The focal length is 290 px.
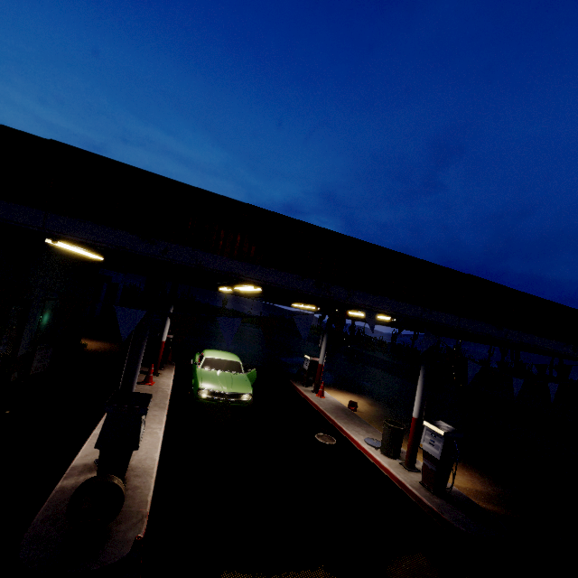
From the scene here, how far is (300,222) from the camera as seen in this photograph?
3279mm

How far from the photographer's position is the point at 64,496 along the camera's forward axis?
4.56 m

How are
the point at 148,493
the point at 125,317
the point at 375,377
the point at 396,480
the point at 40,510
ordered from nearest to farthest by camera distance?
the point at 125,317 < the point at 40,510 < the point at 148,493 < the point at 396,480 < the point at 375,377

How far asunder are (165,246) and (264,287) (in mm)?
3389

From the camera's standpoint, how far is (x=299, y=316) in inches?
144

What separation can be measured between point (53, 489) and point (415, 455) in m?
8.17

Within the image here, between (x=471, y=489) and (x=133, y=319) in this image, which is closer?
(x=133, y=319)

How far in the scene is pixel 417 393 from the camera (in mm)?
8172

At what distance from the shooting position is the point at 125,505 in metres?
4.63

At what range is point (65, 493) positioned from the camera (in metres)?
4.62

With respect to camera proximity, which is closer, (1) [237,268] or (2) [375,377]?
(1) [237,268]

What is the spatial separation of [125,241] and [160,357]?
9968 mm

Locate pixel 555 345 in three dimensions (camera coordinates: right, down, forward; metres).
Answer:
(4.49, 0.95, 4.86)

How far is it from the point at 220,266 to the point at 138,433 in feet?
11.6

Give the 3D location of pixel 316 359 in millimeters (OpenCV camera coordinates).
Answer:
(1395, 3590, 14633)

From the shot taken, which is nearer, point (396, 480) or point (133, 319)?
point (133, 319)

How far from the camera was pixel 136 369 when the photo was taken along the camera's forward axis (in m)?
5.64

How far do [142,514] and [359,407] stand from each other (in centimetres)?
1077

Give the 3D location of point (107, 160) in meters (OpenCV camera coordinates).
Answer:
(-1.67, -1.18, 2.66)

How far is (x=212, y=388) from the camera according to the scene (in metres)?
9.30

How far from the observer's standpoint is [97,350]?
14070mm

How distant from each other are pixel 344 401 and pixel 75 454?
1098cm

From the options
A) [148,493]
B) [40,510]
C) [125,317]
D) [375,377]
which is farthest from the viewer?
[375,377]
